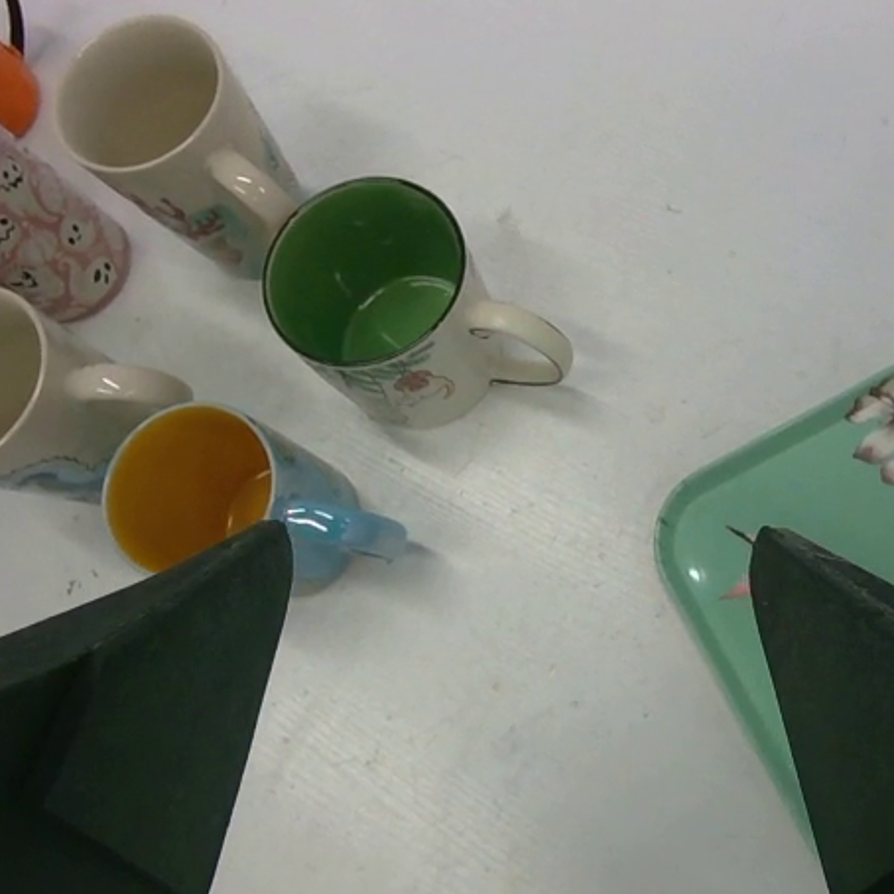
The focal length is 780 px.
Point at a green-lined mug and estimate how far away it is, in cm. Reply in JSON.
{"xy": [375, 294], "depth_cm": 48.1}
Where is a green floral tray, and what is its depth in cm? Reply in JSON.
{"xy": [891, 475], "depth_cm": 42.2}
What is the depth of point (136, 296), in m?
0.514
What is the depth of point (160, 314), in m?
0.508
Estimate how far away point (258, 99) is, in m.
0.541
